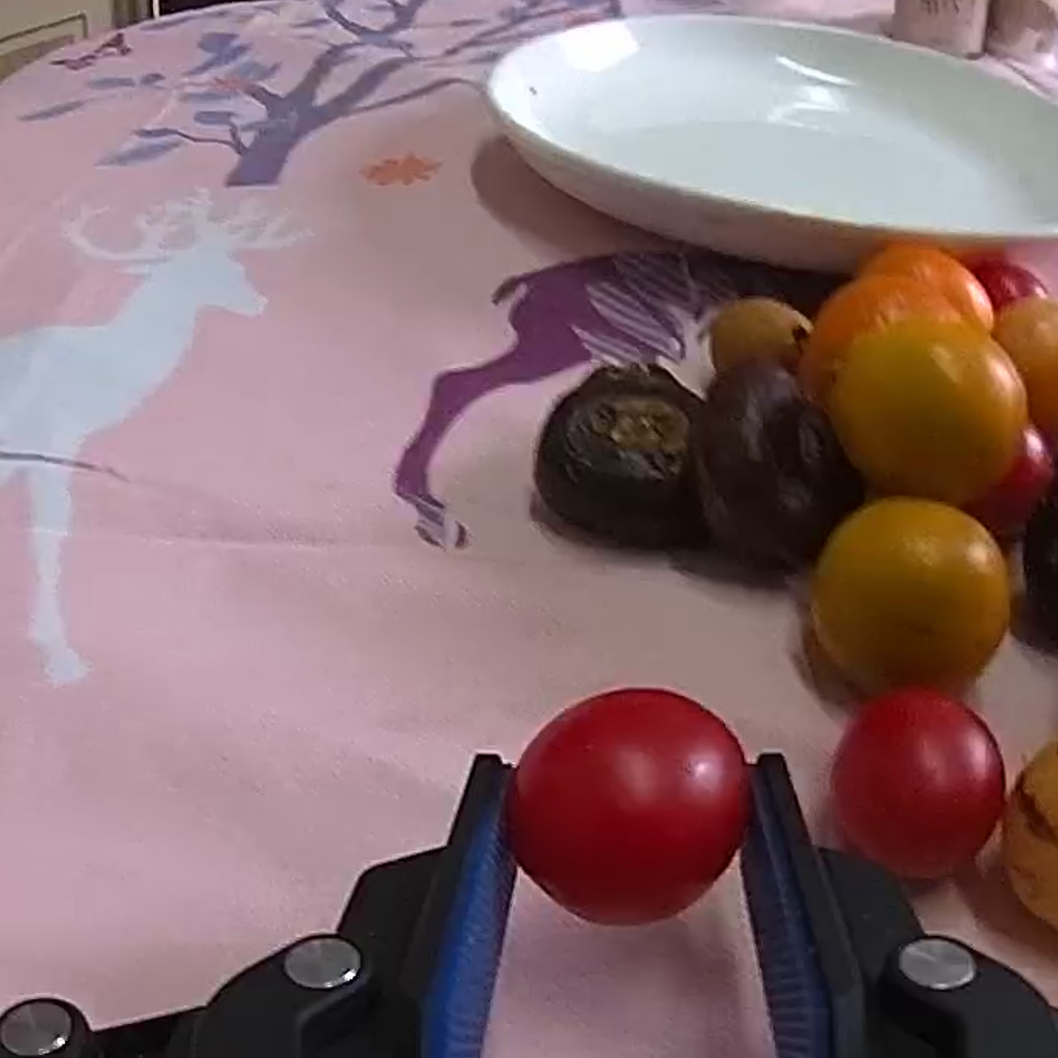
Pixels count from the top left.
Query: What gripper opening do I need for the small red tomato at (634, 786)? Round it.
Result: ~3 cm
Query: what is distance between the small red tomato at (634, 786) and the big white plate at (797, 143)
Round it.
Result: ~35 cm
